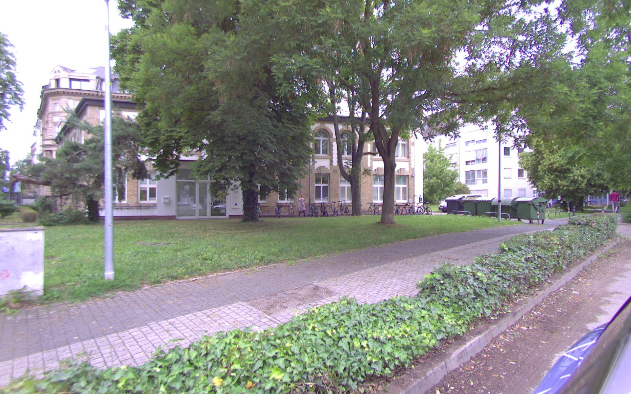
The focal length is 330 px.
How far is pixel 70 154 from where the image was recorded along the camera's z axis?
1608 cm

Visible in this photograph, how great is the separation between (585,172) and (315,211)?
1013 inches

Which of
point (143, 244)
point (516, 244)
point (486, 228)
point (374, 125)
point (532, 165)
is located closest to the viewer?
point (516, 244)

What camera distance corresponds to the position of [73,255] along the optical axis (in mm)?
7354

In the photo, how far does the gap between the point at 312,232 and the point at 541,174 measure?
3323cm

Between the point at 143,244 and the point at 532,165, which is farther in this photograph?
the point at 532,165

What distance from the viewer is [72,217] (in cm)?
1629

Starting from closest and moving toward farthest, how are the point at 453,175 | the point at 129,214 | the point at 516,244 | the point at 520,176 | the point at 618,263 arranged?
1. the point at 516,244
2. the point at 618,263
3. the point at 129,214
4. the point at 453,175
5. the point at 520,176

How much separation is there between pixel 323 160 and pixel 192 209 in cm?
1052

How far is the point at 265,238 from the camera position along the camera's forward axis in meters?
9.68

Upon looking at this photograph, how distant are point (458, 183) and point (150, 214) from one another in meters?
44.2

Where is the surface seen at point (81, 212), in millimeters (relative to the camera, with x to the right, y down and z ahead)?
(-11904, 960, 16897)

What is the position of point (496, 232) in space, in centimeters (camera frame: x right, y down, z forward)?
(649, 132, 1141)

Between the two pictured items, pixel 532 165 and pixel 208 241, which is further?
pixel 532 165

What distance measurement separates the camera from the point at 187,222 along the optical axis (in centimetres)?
1744

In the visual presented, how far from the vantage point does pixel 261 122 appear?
10657mm

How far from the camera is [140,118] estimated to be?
16.4m

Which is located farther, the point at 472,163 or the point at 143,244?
the point at 472,163

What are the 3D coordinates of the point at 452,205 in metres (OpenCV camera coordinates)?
(10.44, 0.87, 24.06)

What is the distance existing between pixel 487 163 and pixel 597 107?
47042 millimetres

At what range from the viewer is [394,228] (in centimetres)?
1223

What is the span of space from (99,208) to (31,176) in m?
3.57

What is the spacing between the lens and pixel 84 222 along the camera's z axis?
54.4ft
